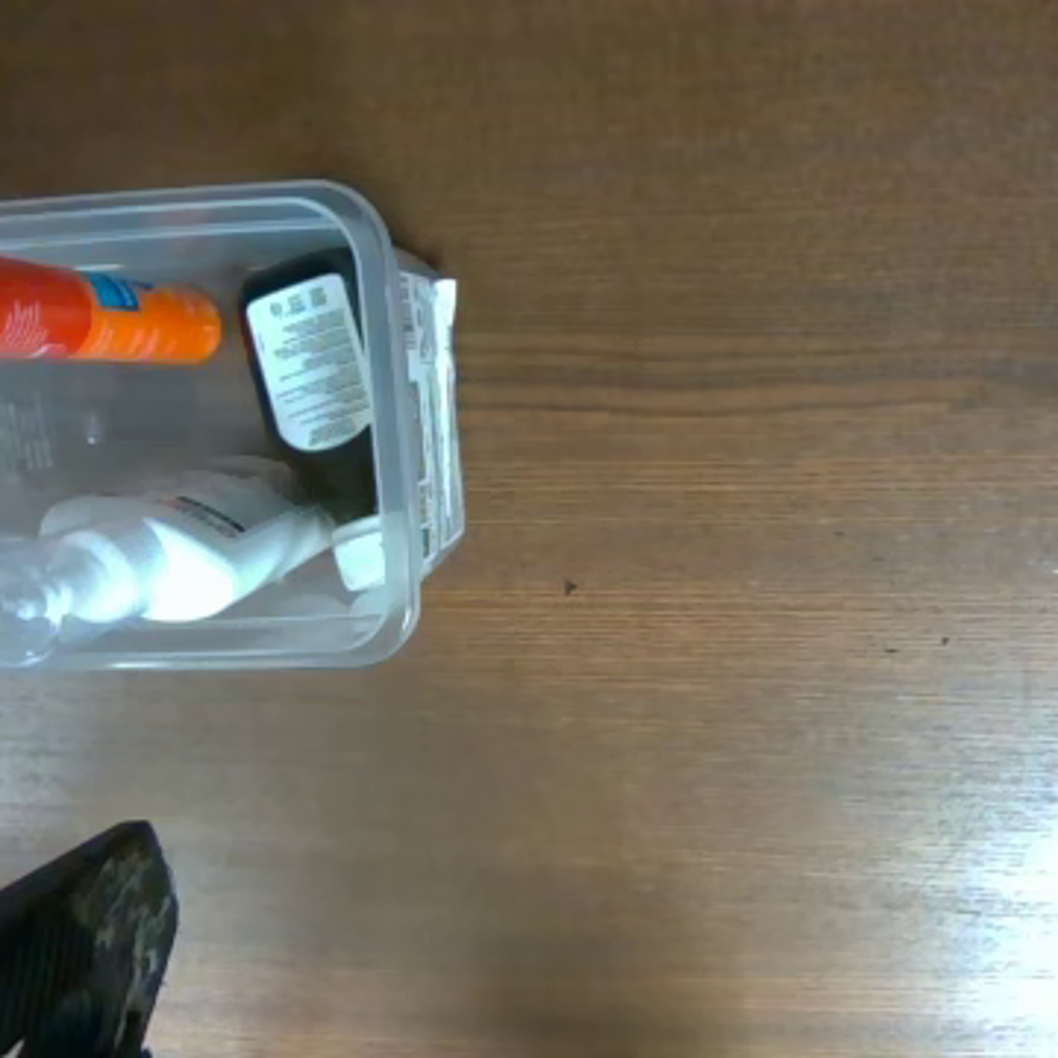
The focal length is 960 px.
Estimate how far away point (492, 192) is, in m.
0.339
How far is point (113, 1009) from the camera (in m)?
0.086
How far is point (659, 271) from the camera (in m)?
0.336
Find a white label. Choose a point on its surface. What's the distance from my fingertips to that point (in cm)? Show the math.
Where the fingertips would meet: pixel (597, 876), depth ≈ 9.5 cm
White label: pixel (310, 354), depth ≈ 31.3 cm
Ahead = object depth − fingertip depth = 31.3 − 9.5 = 21.8 cm
Right of the fingertips ≈ -9.5 cm
Down from the fingertips ≈ -9.1 cm
Straight-line distance = √(ahead² + right² + down²) = √(21.8² + (-9.5)² + (-9.1)²) = 25.5 cm
